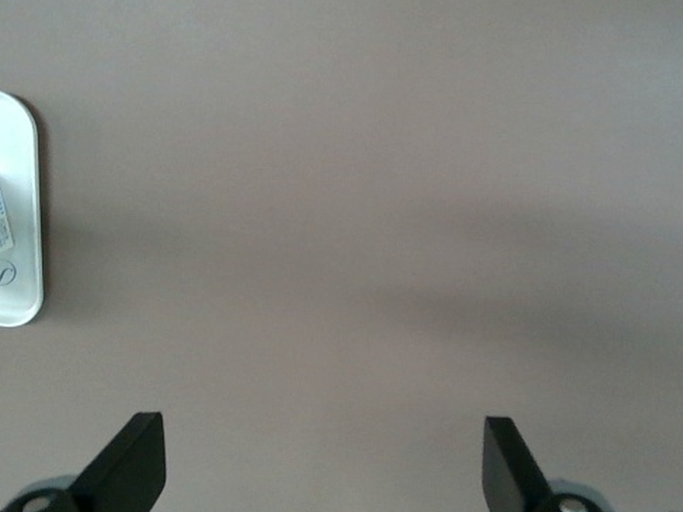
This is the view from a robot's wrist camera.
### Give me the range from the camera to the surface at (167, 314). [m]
Somewhere near 0.531 m.

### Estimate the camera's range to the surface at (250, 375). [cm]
Close to 54.6 cm.

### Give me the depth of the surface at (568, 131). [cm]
Maybe 45.7 cm.

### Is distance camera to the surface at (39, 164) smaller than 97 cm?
Yes

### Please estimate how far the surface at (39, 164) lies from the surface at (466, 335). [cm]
About 42.2 cm.

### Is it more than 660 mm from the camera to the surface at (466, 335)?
No

